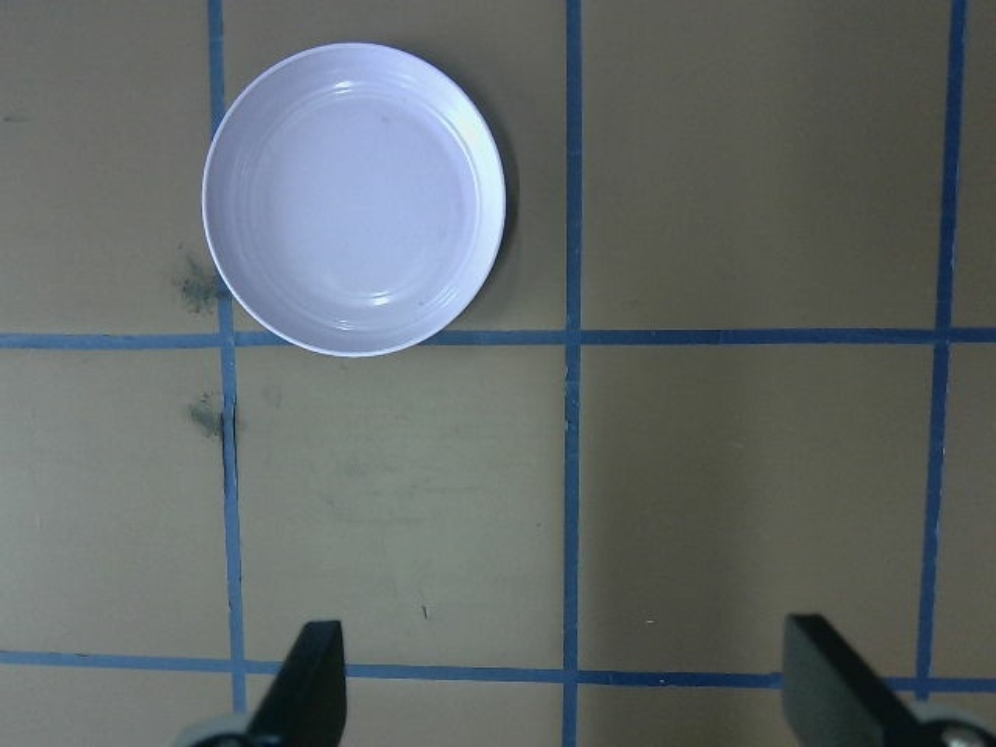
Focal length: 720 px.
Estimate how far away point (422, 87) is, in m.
0.467
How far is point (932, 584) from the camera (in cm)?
48.6
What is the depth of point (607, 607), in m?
0.502
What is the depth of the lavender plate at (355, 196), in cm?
46.0
